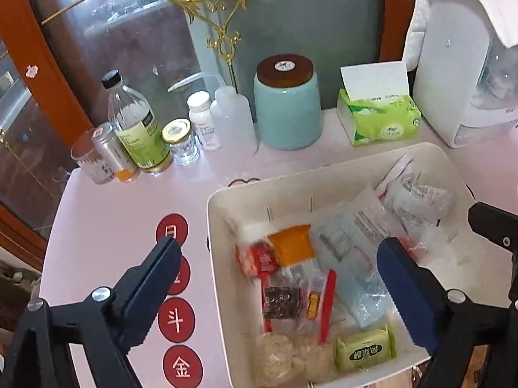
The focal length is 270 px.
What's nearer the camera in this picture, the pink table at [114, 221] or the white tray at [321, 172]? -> The white tray.
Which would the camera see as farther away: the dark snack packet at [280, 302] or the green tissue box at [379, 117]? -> The green tissue box.
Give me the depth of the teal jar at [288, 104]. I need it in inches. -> ~14.9 inches.
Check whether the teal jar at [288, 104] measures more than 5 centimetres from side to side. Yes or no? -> Yes.
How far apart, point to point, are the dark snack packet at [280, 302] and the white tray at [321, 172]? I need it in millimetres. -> ~161 millimetres.
